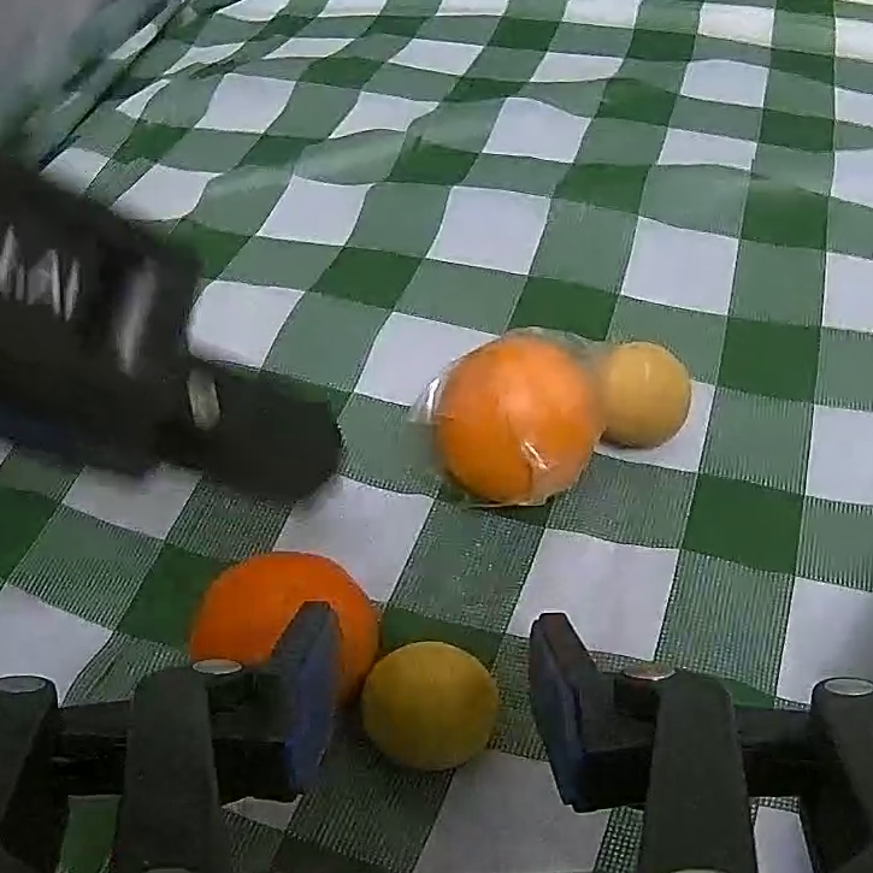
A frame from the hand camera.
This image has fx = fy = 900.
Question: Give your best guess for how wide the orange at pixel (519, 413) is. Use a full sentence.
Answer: To grasp the orange at pixel (519, 413), the gripper must open about 39 millimetres.

